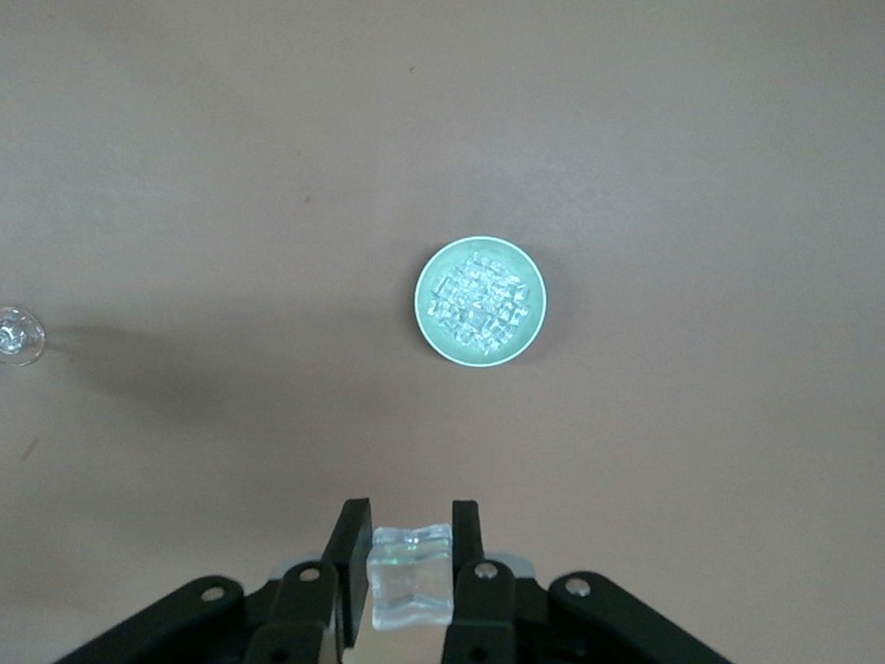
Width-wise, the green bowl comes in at 14 cm.
